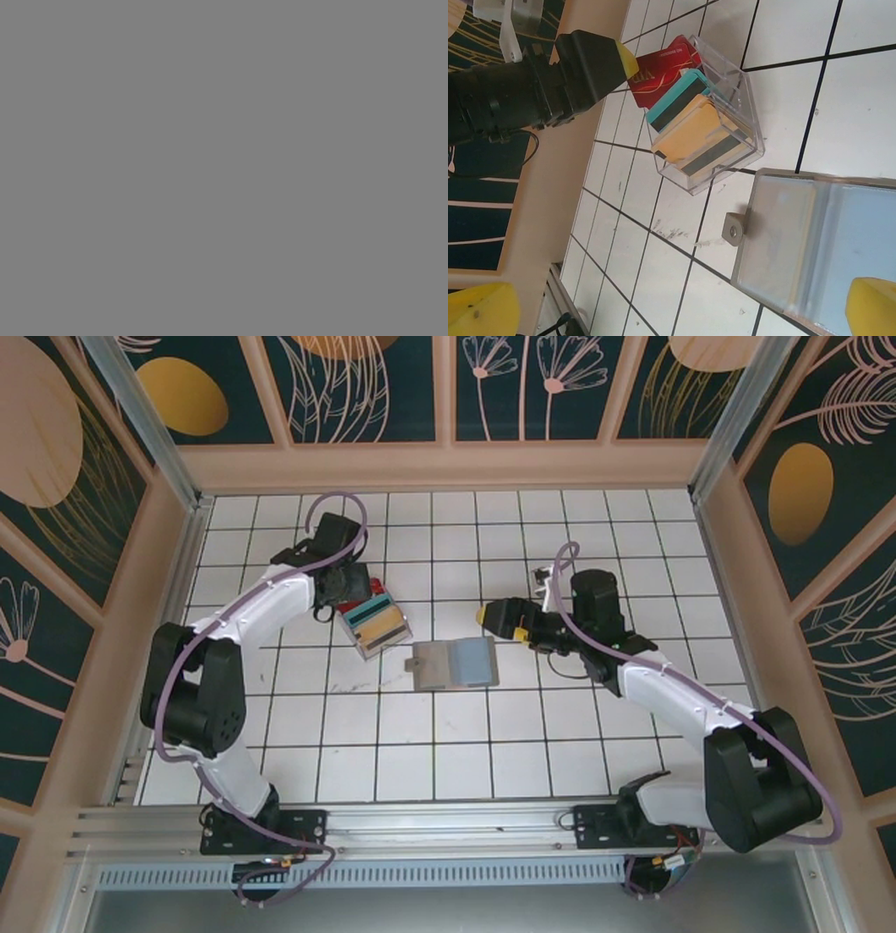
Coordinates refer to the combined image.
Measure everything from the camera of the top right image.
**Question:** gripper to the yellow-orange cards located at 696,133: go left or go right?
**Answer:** right

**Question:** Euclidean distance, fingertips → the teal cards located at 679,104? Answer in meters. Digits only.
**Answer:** 0.253

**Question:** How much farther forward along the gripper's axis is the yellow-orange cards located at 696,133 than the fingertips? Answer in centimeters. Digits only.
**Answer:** 22.6

